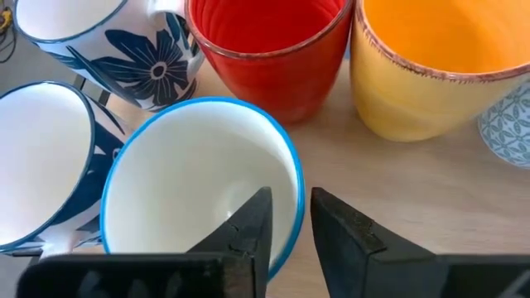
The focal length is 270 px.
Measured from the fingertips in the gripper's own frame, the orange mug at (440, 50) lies 10 cm to the right, 6 cm up and 9 cm forward.
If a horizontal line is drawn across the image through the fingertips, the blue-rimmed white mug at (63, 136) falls above it.
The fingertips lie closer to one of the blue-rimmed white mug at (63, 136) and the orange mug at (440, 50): the blue-rimmed white mug.
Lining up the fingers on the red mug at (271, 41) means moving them 1 cm to the left and 6 cm up.
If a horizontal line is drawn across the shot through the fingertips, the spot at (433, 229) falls below it.
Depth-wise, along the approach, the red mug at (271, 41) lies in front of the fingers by 12 cm.
